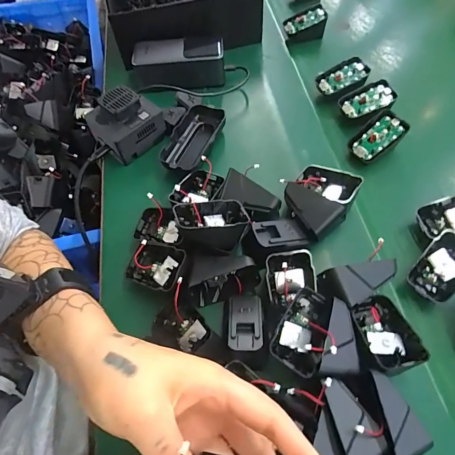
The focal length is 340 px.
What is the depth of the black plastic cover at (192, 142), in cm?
44.8
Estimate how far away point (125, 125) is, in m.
0.421
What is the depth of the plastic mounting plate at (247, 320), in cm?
31.6
